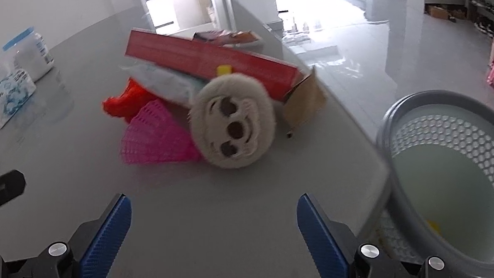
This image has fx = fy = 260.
grip width for the plush toy at (232, 114) - 6.7 cm
the red carton vs the plush toy at (232, 114) nearer - the plush toy
